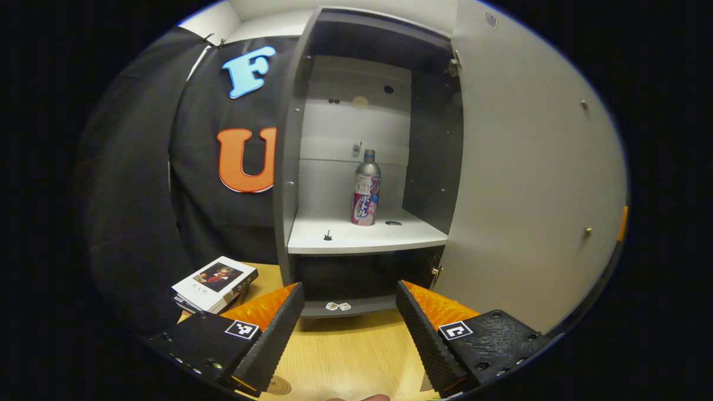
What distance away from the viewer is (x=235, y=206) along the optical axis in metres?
0.646

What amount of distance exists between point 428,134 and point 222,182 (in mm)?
765

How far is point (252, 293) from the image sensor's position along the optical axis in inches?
19.60

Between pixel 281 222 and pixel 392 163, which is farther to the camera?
pixel 392 163

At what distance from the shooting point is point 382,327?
0.419m

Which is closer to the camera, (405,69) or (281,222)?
(281,222)

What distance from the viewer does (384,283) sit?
1.545ft

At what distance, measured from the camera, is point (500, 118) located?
229 mm

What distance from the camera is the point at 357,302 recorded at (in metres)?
0.393

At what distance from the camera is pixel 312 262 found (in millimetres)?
558

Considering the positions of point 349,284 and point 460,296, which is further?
point 349,284

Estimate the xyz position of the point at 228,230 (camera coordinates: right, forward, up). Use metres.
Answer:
(-0.543, 0.653, -0.141)

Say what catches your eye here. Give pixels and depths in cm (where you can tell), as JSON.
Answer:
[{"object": "grey cabinet", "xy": [287, 166]}, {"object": "white shelf", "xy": [357, 236], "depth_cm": 36.5}, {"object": "wooden table", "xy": [352, 354]}, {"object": "silver bottle", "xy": [365, 186], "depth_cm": 42.2}, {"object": "round brown coaster", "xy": [278, 385]}]

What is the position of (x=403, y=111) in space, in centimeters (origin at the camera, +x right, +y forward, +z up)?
(15.9, 56.1, 34.6)

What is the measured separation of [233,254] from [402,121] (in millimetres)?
913

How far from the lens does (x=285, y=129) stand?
240 millimetres

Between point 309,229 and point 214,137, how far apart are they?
25.34 inches

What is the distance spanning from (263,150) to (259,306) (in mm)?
696
